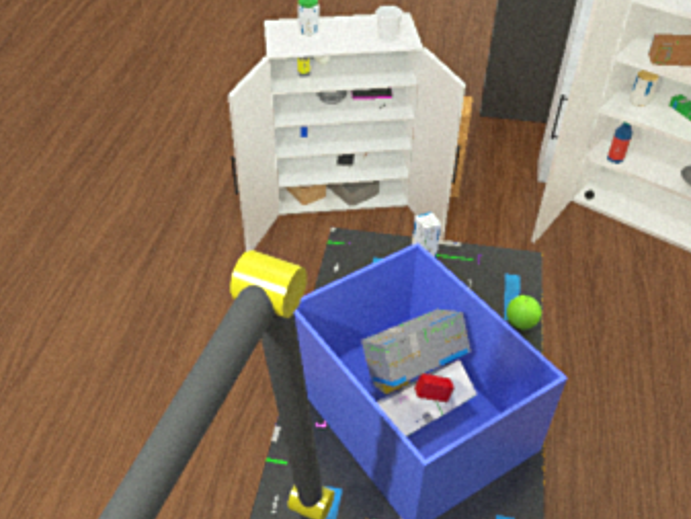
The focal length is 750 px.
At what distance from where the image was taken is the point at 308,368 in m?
1.40

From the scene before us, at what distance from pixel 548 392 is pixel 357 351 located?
447 mm

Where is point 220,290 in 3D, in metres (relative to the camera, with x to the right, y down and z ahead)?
(-0.454, 0.113, 2.706)

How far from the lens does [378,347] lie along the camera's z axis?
1.32m

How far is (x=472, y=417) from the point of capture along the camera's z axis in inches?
56.84

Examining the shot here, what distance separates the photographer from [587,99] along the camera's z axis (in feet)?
8.62

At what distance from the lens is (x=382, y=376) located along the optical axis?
1.34 m

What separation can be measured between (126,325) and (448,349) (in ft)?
5.02

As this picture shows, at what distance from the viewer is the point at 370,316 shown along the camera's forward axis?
1.53 m

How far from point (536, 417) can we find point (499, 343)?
15.3 centimetres

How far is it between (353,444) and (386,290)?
0.32 metres

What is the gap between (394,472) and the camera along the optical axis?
1.24m

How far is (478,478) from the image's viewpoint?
1.30m

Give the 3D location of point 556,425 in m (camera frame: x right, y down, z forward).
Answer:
(0.649, 0.513, 2.303)
